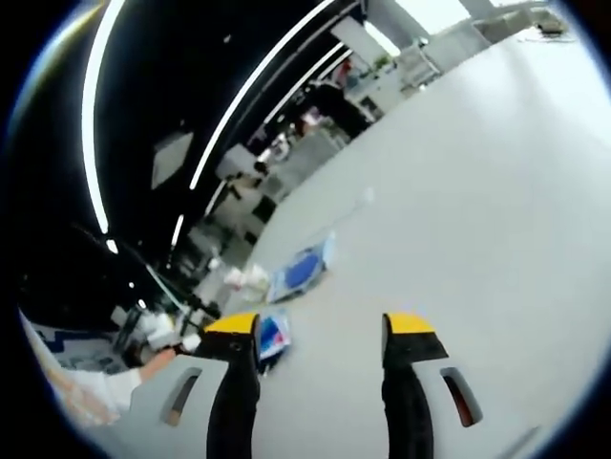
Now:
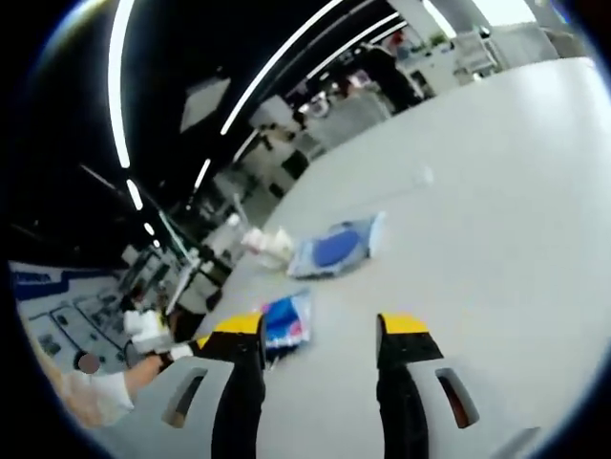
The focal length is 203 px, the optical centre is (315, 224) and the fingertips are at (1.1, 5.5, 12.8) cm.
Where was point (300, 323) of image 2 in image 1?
[281, 335]
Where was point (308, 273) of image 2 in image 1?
[283, 295]
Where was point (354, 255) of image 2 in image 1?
[315, 272]
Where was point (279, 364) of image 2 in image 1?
[270, 372]
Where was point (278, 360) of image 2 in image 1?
[269, 368]
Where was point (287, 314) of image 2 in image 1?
[270, 329]
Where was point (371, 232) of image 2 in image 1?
[324, 250]
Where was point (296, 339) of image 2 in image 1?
[280, 348]
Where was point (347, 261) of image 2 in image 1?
[311, 278]
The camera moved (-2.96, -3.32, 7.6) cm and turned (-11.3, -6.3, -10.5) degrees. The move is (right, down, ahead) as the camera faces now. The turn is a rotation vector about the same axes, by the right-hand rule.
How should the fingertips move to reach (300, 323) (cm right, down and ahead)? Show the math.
Match in image 1: (281, 335)
Lens distortion: too large to triangulate
Depth: about 28.4 cm
Right of the camera: about -2.3 cm
Down from the camera: about 15.2 cm
Offset = (right, down, depth) - fingertips = (-2.3, 15.2, 28.4) - (1.1, 5.5, 12.8) = (-3.4, 9.7, 15.6) cm
Is that point where the fingertips would close? no
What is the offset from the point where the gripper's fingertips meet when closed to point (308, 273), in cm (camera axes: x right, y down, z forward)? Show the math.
Match in image 1: (283, 295)
Lens distortion: too large to triangulate
Depth: about 38.4 cm
Right of the camera: about -1.2 cm
Down from the camera: about 9.6 cm
Offset = (right, down, depth) - fingertips = (-1.2, 9.6, 38.4) - (1.1, 5.5, 12.8) = (-2.3, 4.1, 25.6) cm
Is that point where the fingertips would close? no
